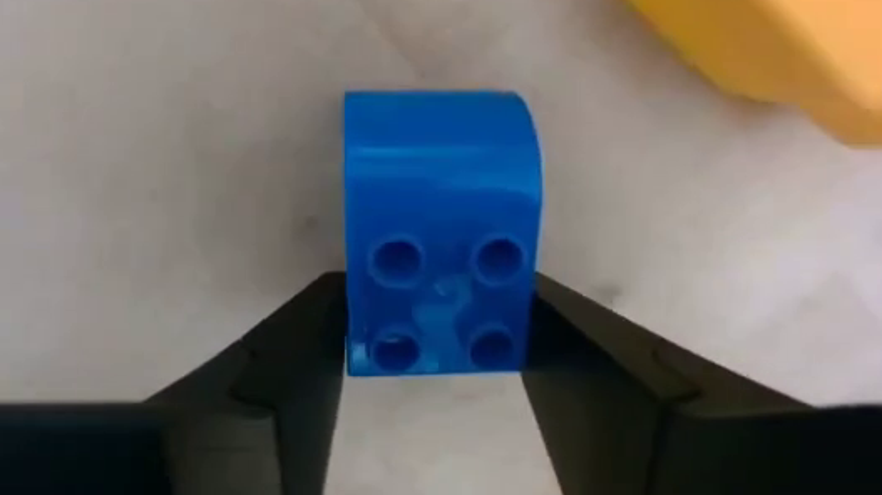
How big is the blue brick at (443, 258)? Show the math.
Physical size: about 4.7 cm
Edge pixels: (443, 92), (443, 372)
Apparent size = 372 - 92 = 280 px
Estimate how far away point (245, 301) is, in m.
0.106
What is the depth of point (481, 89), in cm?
10.1
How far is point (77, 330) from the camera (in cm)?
10.3
